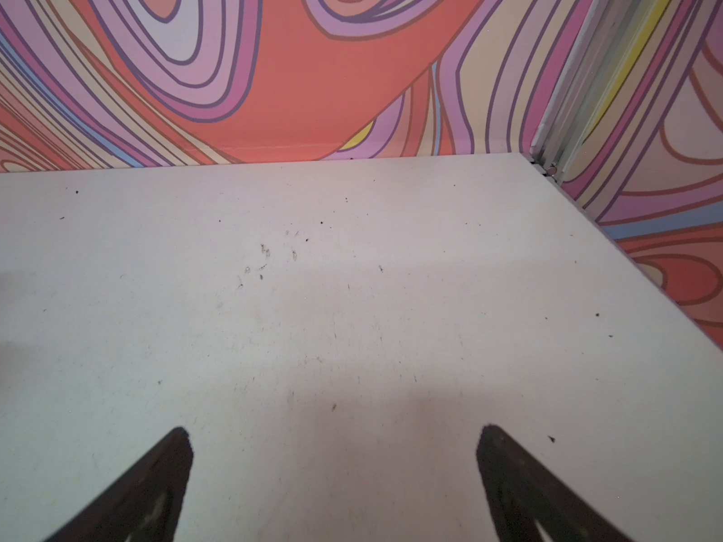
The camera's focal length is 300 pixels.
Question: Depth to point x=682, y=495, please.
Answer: 161 mm

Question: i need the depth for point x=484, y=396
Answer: 185 mm

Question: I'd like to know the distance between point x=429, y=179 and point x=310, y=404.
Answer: 266 mm

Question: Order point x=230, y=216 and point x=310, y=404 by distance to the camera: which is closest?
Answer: point x=310, y=404

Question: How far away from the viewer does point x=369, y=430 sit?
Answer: 167 mm

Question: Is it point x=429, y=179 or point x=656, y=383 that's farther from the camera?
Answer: point x=429, y=179

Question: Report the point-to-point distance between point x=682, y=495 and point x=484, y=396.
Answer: 89 mm

